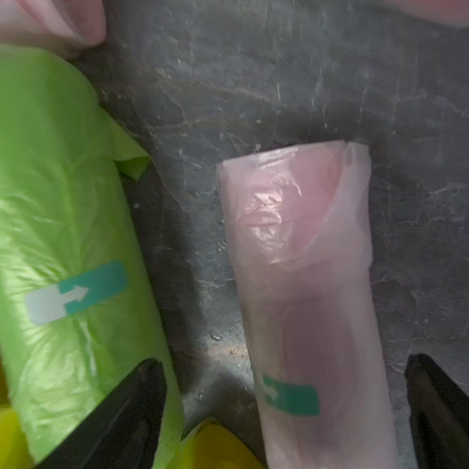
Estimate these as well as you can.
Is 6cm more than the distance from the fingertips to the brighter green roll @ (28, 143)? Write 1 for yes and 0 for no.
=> 0
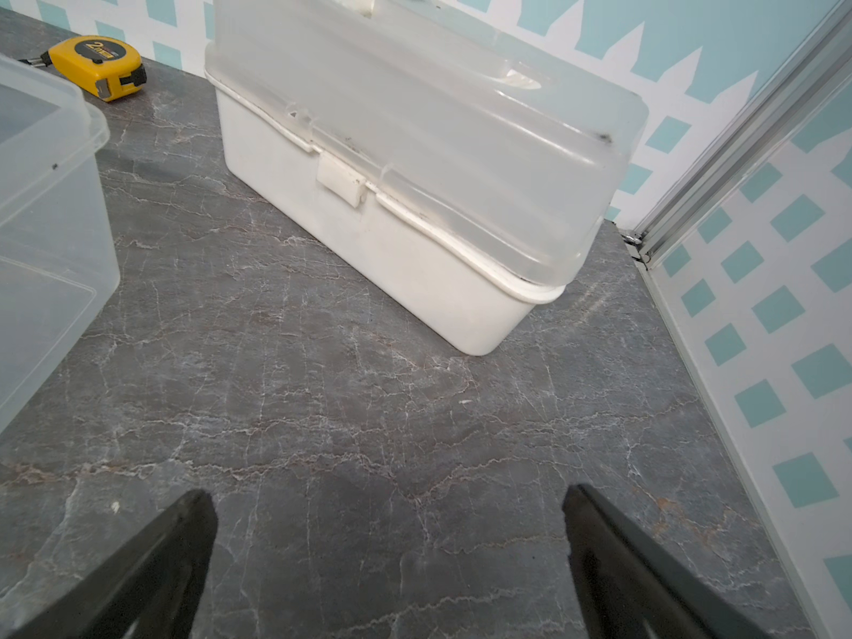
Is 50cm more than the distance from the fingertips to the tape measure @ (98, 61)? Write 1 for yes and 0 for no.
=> 1
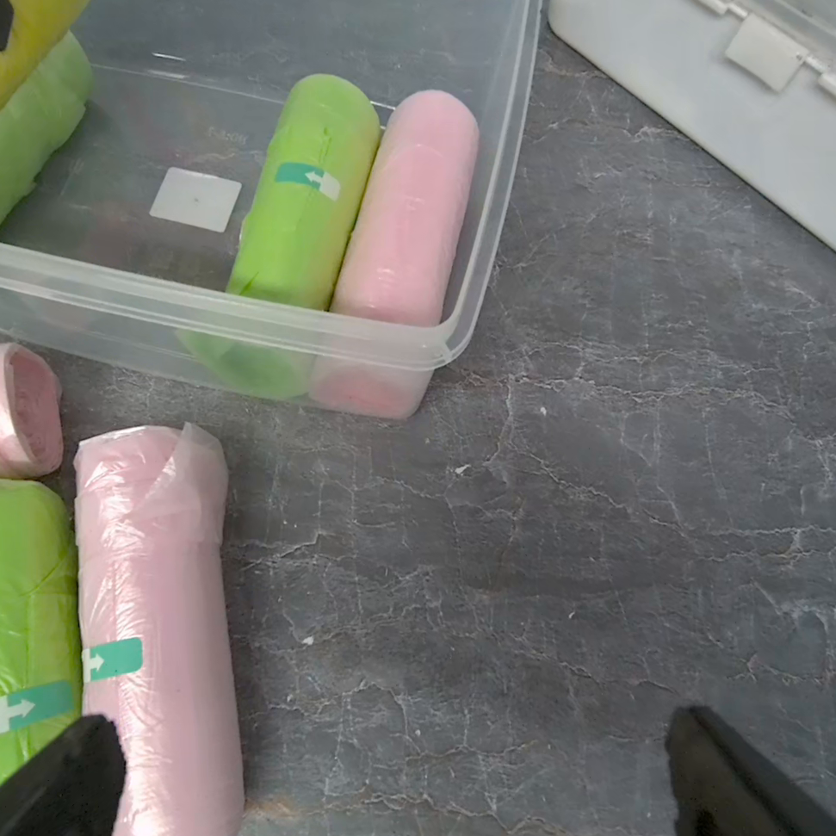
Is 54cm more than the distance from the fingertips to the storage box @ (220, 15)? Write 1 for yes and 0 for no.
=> 1
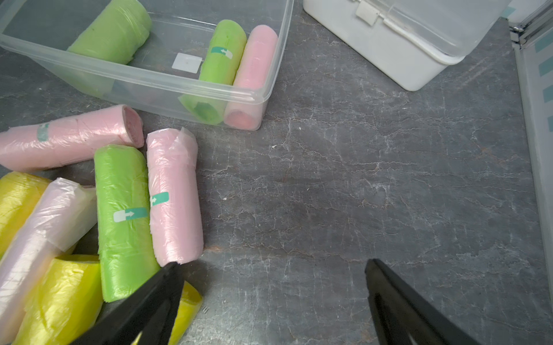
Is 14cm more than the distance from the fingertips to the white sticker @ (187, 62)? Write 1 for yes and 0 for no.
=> 0
